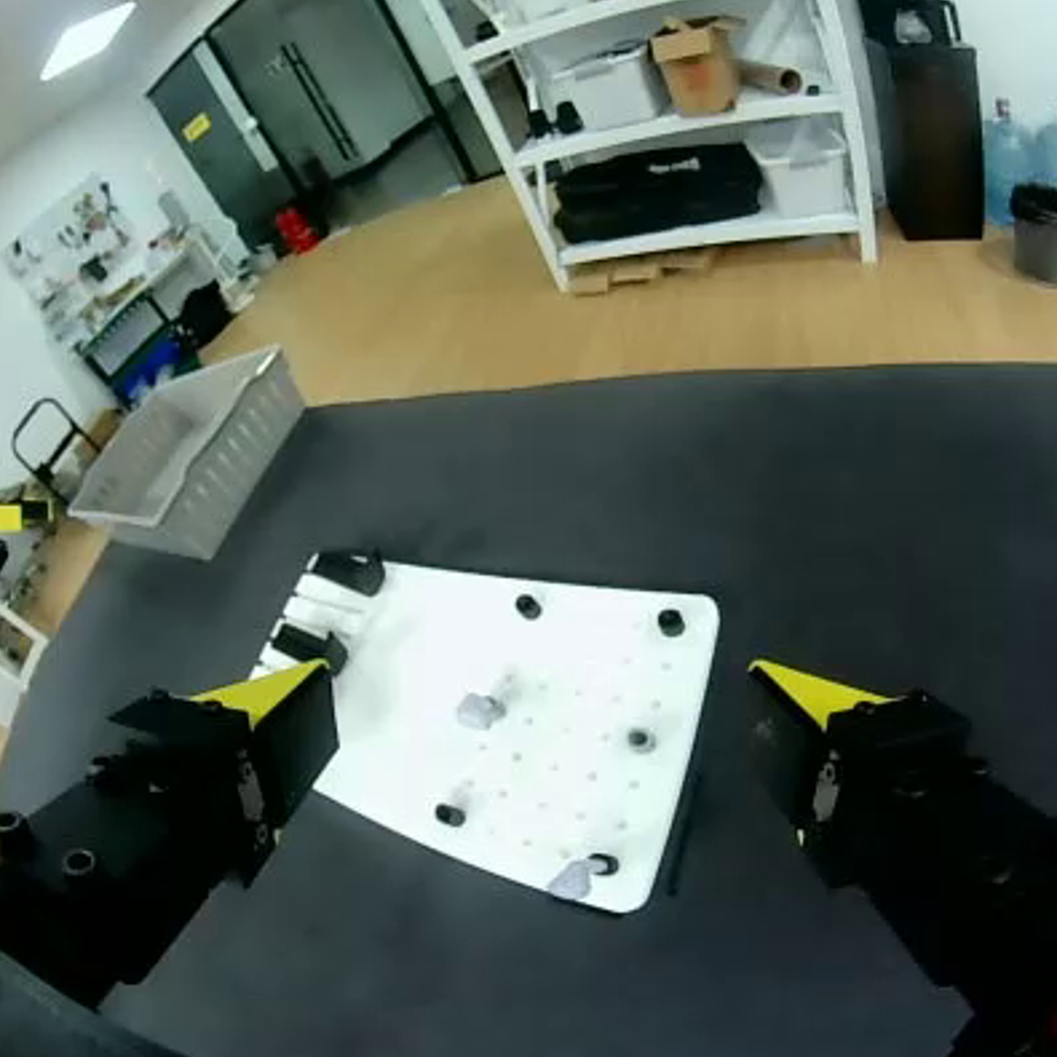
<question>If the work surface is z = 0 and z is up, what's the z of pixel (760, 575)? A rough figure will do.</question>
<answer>0 inches</answer>
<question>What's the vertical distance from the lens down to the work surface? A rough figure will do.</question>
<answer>10 inches</answer>
